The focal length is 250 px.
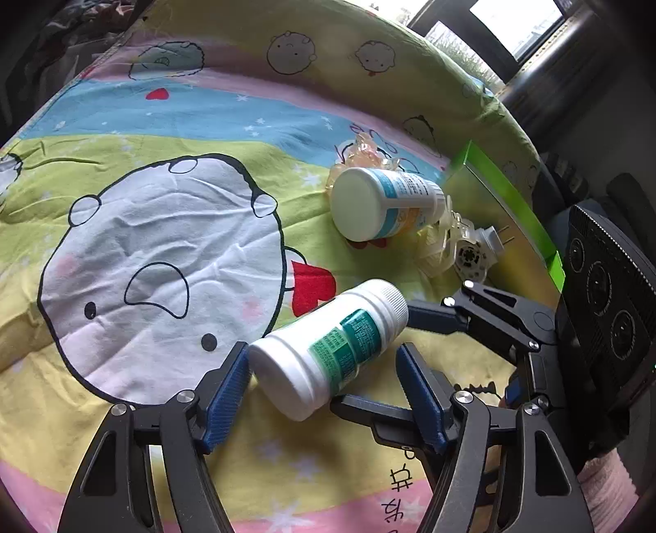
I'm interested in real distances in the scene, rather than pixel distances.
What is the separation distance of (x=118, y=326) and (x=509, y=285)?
0.363m

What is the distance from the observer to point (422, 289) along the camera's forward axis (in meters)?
0.192

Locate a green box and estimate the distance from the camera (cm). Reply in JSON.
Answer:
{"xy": [504, 197], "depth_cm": 34.6}

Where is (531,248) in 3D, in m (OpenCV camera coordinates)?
(0.224, -0.035, 0.208)

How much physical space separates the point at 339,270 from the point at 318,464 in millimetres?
118

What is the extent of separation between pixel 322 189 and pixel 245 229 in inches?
3.09

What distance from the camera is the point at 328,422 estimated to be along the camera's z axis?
11.6 centimetres

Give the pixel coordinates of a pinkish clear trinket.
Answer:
[365,152]

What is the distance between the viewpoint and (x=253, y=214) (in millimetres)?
154

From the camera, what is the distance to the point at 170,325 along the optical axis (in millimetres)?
105

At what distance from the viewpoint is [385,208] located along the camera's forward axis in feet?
0.488

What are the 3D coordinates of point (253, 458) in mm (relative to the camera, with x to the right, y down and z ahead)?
(-33, 82, 92)

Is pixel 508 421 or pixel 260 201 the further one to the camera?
pixel 260 201

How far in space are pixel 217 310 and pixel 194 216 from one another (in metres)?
0.057

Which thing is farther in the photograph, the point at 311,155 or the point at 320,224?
the point at 311,155

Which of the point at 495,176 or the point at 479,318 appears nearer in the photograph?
the point at 479,318

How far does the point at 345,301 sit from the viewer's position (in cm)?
12.2

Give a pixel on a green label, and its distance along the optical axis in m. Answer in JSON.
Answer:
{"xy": [328, 349], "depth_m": 0.101}

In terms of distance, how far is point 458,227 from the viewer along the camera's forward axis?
7.72 inches

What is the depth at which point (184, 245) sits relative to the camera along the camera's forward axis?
0.398 feet
